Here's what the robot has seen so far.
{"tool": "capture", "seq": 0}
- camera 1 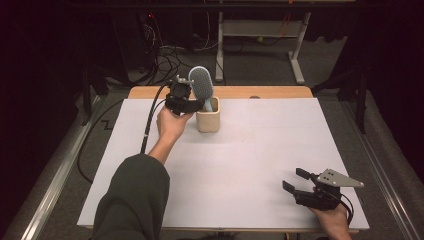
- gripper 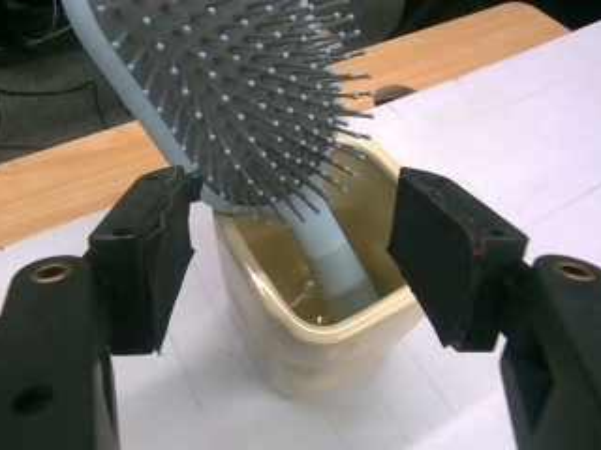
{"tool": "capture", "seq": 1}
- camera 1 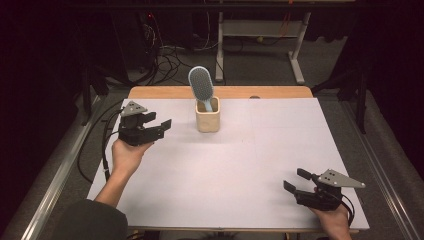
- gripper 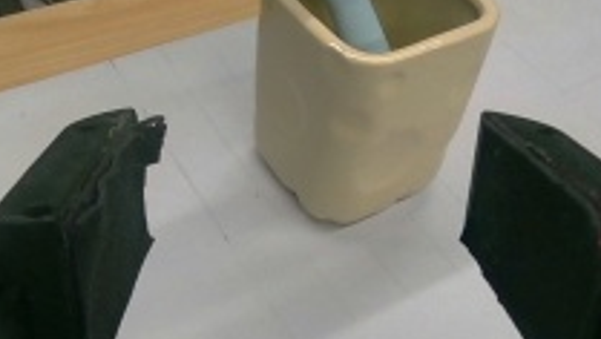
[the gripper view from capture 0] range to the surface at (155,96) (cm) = 11.4
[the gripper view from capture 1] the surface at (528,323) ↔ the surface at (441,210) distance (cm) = 23.7
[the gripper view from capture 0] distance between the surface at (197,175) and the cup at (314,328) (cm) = 6.3
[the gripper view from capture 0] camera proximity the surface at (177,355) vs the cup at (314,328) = cup at (314,328)
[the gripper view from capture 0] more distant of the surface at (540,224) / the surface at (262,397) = surface at (540,224)
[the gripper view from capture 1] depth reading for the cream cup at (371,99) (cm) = 24.4
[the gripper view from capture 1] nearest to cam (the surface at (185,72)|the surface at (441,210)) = surface at (441,210)
